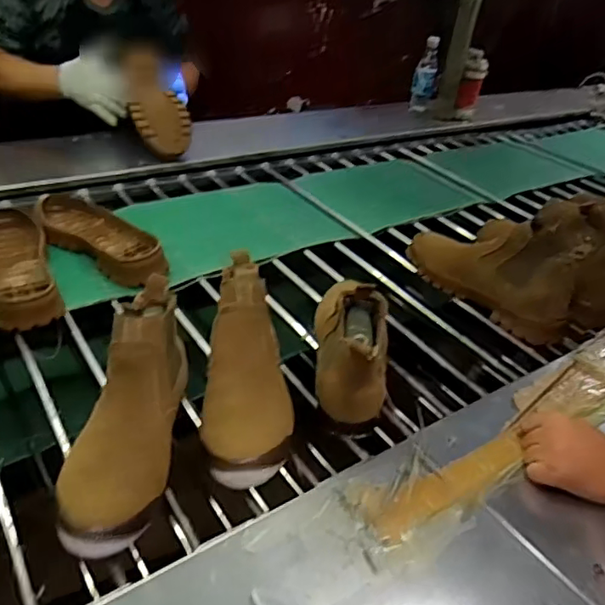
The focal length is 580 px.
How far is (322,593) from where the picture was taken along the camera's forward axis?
479mm

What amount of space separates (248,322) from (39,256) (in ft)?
1.40

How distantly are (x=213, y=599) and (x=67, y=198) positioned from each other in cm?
80.4

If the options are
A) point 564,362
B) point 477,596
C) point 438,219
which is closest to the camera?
point 477,596

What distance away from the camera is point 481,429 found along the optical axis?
2.183 ft

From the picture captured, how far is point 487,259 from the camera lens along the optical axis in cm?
87.7

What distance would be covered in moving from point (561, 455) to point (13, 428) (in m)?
0.95

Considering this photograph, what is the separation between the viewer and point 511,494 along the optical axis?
23.74 inches

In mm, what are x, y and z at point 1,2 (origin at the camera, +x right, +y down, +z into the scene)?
(-670, -668, 1283)

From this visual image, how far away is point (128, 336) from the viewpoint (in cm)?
56.8

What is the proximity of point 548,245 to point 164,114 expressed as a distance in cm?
81.2

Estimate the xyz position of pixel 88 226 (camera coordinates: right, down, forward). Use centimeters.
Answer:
(-36.2, -12.9, 97.8)

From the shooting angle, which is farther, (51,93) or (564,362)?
(51,93)

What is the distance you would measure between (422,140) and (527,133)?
19.09 inches

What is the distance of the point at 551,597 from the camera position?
498mm

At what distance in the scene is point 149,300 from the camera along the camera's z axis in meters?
0.66

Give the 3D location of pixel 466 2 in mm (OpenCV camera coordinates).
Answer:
(435, -795, 1527)

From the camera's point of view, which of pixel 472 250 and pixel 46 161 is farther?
pixel 46 161

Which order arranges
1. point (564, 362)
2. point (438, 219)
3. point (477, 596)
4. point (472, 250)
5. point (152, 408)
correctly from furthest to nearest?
point (438, 219) > point (472, 250) > point (564, 362) > point (152, 408) > point (477, 596)

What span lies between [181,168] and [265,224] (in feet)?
0.88

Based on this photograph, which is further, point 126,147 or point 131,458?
point 126,147

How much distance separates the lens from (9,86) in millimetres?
1349

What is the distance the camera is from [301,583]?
48.4 centimetres
